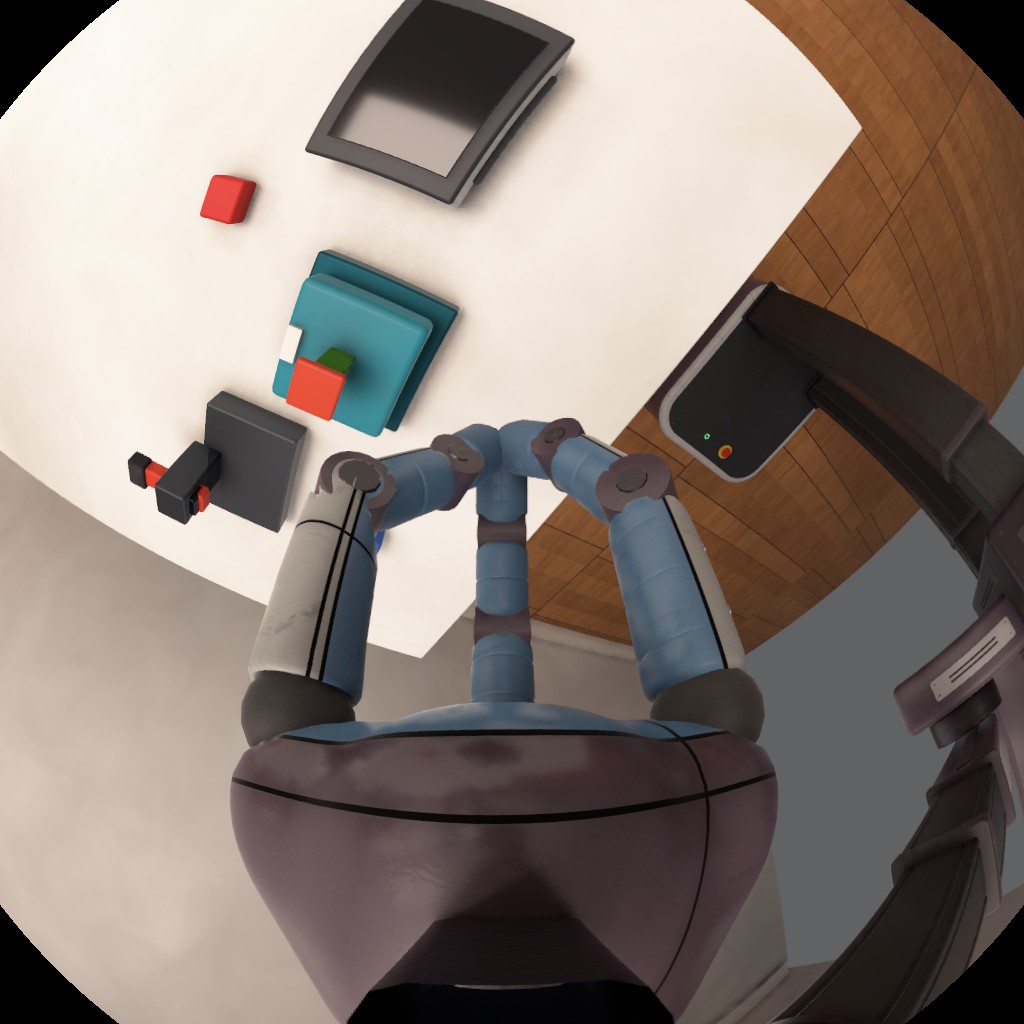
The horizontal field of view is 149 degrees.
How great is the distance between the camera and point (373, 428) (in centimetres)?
36.7

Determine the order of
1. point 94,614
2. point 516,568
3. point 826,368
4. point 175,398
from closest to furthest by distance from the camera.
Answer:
point 516,568 < point 175,398 < point 826,368 < point 94,614

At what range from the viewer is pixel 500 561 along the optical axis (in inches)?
4.89

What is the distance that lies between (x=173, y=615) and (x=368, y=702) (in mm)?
834

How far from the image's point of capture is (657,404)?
1.01 metres

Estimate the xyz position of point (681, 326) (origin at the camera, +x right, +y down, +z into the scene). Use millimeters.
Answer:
(192, -210, 378)

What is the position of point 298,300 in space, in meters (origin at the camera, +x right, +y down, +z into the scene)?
(-0.190, -0.188, 0.275)

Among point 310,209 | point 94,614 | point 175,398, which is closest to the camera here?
point 310,209

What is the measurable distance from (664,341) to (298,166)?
44.6 cm

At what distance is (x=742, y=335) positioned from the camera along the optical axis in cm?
82.1

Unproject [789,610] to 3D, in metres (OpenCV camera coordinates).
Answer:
(1.992, 0.707, 2.239)

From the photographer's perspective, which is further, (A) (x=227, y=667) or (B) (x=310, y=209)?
(A) (x=227, y=667)

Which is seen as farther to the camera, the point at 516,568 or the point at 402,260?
the point at 402,260

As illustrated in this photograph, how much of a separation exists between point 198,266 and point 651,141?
51.2 centimetres

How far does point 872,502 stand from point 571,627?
1976mm

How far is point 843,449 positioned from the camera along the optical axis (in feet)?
4.41

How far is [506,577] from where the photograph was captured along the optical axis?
123 millimetres

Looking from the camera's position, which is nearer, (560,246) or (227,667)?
(560,246)

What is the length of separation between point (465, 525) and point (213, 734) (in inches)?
47.24

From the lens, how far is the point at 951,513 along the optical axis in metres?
0.44

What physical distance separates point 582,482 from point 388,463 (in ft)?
0.15

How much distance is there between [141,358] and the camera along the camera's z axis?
339 mm

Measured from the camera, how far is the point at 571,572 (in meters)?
1.79
